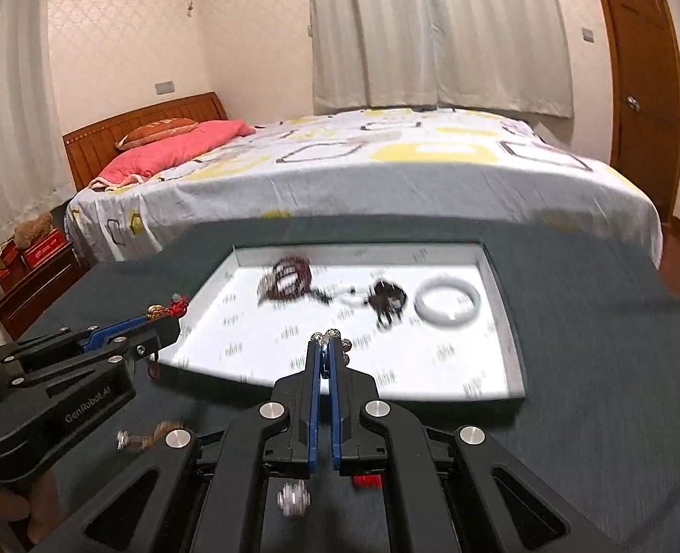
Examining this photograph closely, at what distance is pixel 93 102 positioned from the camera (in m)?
1.053

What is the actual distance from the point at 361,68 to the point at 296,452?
201.0 cm

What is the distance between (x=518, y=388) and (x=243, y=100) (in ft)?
7.894

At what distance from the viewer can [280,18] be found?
1497 millimetres

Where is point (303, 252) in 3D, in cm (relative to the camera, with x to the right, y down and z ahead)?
(-4.6, -3.0, 38.3)

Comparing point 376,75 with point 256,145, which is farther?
point 376,75

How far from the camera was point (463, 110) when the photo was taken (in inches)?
57.80

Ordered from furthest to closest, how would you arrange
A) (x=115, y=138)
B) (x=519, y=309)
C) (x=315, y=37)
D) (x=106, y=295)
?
(x=315, y=37)
(x=115, y=138)
(x=106, y=295)
(x=519, y=309)

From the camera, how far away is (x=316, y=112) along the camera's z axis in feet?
6.020

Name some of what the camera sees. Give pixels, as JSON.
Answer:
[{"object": "silver beaded bracelet", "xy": [333, 339]}]

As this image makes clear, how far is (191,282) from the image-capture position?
404 mm

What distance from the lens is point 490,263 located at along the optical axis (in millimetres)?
298

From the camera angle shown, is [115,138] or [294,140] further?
[115,138]

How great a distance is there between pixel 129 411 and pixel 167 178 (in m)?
0.894

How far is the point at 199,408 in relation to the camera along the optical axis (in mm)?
227

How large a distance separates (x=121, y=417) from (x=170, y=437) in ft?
0.811

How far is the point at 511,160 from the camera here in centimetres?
48.2

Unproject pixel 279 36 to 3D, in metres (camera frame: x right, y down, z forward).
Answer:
(-0.398, -1.669, 1.588)
